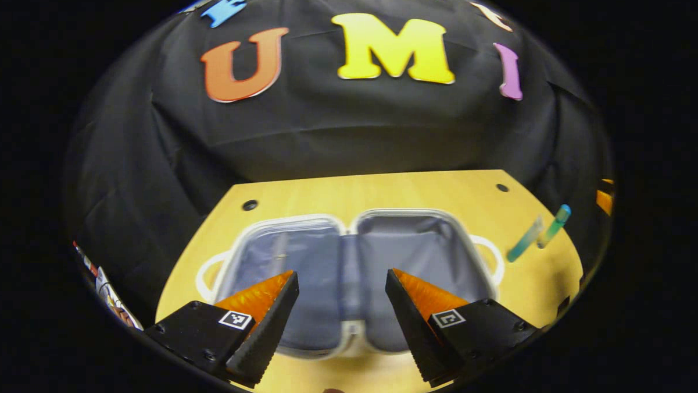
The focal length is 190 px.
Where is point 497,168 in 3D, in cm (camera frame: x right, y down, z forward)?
(64.9, -13.8, 61.2)

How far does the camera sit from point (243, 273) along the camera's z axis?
0.240m

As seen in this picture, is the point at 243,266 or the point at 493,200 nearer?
the point at 243,266

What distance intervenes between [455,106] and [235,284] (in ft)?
2.480

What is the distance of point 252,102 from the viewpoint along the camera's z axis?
44.2cm

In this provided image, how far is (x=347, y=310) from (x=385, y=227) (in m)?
0.191

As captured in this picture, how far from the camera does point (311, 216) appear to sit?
0.341 metres

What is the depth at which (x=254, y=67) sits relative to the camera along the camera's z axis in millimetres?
372

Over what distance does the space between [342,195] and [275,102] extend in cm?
37.1

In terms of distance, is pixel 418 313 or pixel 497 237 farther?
pixel 497 237

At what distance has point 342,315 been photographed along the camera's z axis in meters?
0.193

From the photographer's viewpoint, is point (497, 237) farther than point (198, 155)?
No

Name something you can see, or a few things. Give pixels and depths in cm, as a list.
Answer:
- open suitcase (346, 275): 24.3 cm

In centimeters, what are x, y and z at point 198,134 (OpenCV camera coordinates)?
(-53.2, -25.0, 46.4)

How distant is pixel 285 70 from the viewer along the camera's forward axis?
0.395 meters

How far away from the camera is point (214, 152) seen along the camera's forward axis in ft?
1.687

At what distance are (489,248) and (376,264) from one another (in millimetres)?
263

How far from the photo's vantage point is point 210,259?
277 mm
